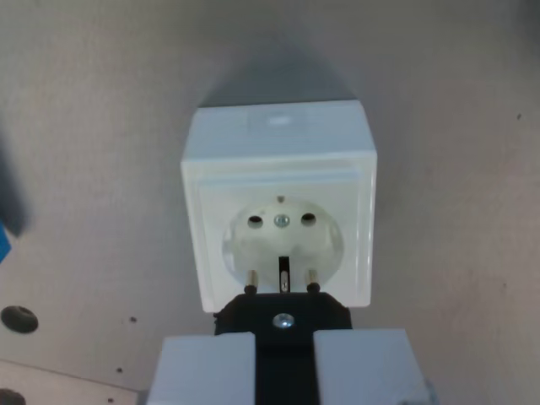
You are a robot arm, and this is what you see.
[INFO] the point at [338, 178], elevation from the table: 4.9 cm
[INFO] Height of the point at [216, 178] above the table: 5.0 cm
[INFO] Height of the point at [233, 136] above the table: 3.0 cm
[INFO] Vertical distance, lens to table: 18.9 cm
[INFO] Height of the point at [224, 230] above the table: 5.0 cm
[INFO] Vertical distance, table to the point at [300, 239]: 3.4 cm
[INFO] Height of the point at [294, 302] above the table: 9.4 cm
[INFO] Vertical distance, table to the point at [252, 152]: 4.3 cm
